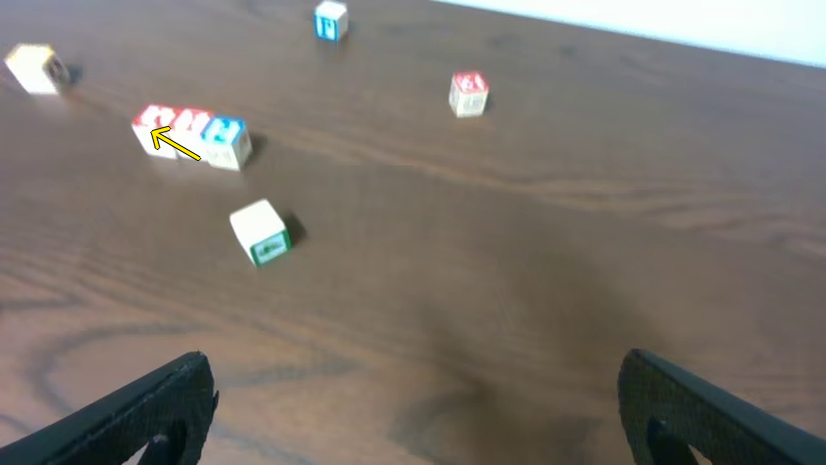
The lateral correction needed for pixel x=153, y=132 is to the left.
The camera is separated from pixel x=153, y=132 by 35.3 centimeters.
